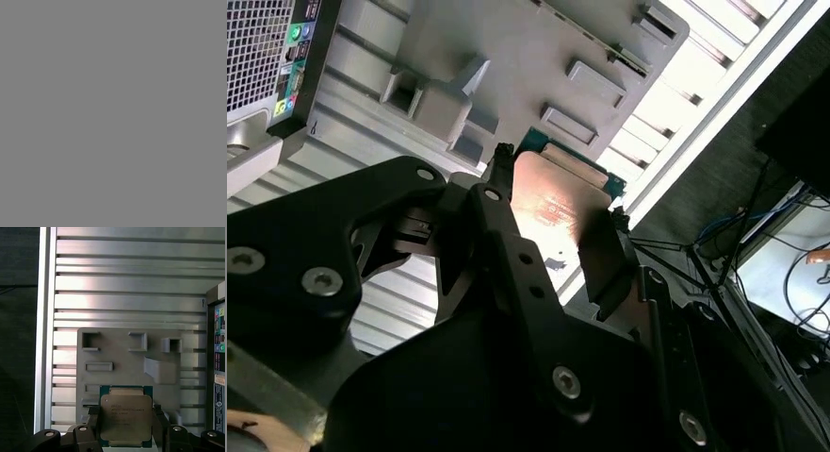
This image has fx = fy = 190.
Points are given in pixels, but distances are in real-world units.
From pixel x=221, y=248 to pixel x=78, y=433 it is 47 centimeters.
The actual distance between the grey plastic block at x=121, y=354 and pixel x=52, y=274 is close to 23 centimeters.
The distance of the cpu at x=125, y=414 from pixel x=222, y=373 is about 28 centimeters.
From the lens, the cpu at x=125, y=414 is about 15 centimeters away.
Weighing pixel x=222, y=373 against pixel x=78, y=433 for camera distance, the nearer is pixel x=78, y=433.
